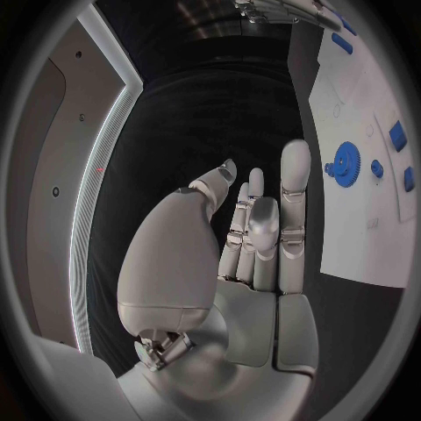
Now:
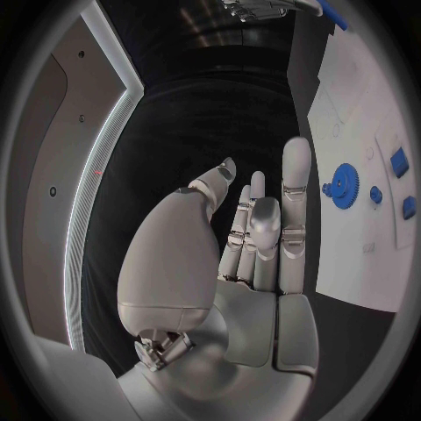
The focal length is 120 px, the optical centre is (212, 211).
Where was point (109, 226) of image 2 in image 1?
[113, 222]
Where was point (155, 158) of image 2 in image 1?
[157, 151]
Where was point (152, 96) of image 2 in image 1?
[151, 90]
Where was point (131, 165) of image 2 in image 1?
[132, 160]
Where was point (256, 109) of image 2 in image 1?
[257, 97]
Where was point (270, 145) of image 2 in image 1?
[272, 132]
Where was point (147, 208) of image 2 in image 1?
[150, 201]
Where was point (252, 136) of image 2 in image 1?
[253, 124]
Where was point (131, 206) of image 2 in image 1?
[134, 200]
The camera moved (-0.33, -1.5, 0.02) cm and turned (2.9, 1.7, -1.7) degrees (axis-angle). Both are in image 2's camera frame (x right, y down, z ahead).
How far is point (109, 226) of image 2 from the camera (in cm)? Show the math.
Same point in image 1: (113, 222)
Lens distortion: too large to triangulate
Depth ≈ 83.3 cm
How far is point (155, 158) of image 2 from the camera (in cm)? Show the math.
Same point in image 1: (157, 151)
Lens distortion: too large to triangulate
Depth ≈ 85.1 cm
